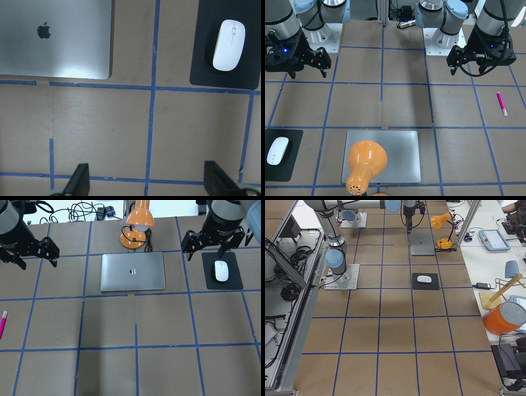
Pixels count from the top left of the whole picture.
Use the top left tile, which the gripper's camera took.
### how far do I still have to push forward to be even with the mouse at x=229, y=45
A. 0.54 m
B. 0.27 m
B. 0.27 m

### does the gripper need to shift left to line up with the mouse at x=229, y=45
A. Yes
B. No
B. No

